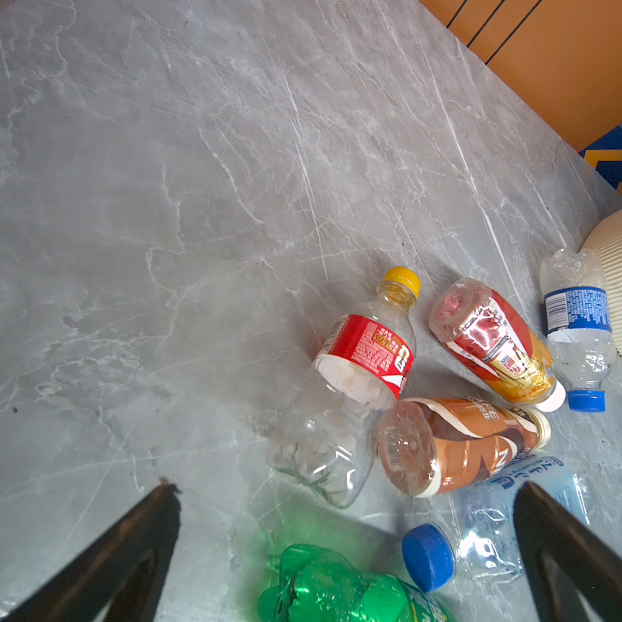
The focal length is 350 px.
Operator: If a level laser beam moves downward across the image from its top, which of the wahaha bottle at pixel (324, 463) or the green bottle at pixel (324, 590) does it cross first?
Robot: The wahaha bottle
Operator: Would an arrow drawn from the gripper pointing toward the yellow cap at pixel (399, 275) aim to the left or right?
Robot: Right
